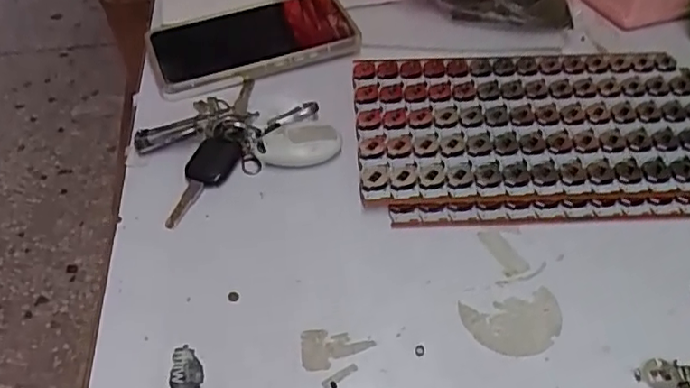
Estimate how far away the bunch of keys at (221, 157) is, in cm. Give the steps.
Opposite edges: (171, 212), (317, 116)
Real size ≈ 12.1 cm
Size in pixels = √((317 − 171)² + (212 − 116)²) = 175 px
Focal length ≈ 600 px
Distance from the camera = focal length × real size / size in pixels = 600 × 12.1 / 175 = 41.5 cm
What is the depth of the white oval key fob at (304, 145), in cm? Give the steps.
Opposite edges: (257, 149), (342, 142)
Real size ≈ 5.8 cm
Size in pixels = √((342 − 257)² + (149 − 142)²) = 85 px
Distance from the camera = focal length × real size / size in pixels = 600 × 5.8 / 85 = 40.9 cm
